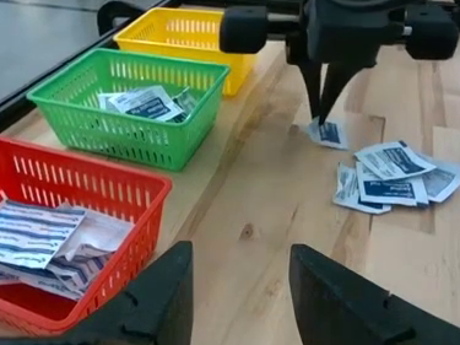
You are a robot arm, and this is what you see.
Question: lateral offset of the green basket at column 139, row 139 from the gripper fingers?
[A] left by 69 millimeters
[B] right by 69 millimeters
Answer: [A] left by 69 millimeters

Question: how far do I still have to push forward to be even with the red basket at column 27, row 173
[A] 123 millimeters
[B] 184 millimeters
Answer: [B] 184 millimeters

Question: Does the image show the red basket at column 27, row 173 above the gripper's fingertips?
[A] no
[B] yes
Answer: [B] yes

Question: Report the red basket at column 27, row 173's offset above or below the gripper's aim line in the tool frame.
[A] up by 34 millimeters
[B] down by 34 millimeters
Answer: [B] down by 34 millimeters

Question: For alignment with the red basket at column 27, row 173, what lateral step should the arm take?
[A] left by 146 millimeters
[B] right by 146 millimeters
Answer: [A] left by 146 millimeters

